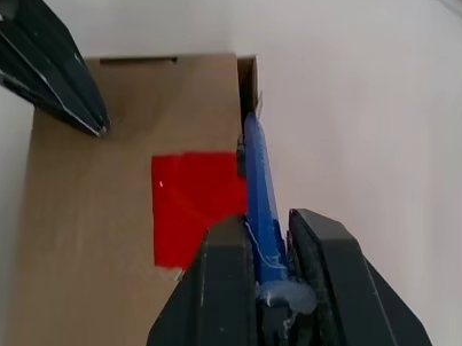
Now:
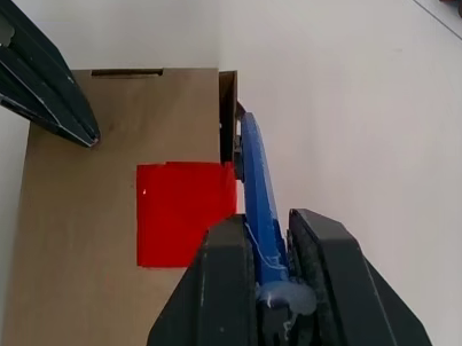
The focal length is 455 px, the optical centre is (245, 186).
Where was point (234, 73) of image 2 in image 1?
[253, 59]
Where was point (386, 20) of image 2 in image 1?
[404, 12]
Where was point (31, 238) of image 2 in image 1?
[35, 238]
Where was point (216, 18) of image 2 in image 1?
[226, 15]
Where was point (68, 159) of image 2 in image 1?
[75, 152]
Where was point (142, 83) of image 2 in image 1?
[154, 71]
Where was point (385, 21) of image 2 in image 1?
[402, 13]
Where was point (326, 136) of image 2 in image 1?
[347, 131]
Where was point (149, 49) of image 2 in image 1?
[158, 47]
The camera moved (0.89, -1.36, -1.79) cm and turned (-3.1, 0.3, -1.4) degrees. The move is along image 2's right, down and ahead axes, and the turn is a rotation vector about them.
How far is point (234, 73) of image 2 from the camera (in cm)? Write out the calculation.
In image 1: (253, 59)
Lens distortion: small
With the camera's turn undone = (253, 59) rotated by (3.1, -0.3, 1.4) degrees = (254, 32)
Parallax in y = 32 − 73 = -41 px
Pixels from centre = 32 − 186 = -154 px
Depth = (focal length × move down − pixels from centre × move ahead) ÷ parallax = (455 × (-1.36) − (-154) × (-1.79)) ÷ (-41) = (-618.8 − 275.66) ÷ (-41) = -894.46 ÷ (-41) = 21.8 cm
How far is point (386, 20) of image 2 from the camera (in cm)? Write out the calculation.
In image 1: (404, 12)
Lens distortion: small
With the camera's turn undone = (404, 12) rotated by (3.1, -0.3, 1.4) degrees = (409, -12)
Parallax in y = -12 − 20 = -32 px
Pixels from centre = -12 − 186 = -198 px
Depth = (focal length × move down − pixels from centre × move ahead) ÷ parallax = (455 × (-1.36) − (-198) × (-1.79)) ÷ (-32) = (-618.8 − 354.42) ÷ (-32) = -973.22 ÷ (-32) = 30.4 cm
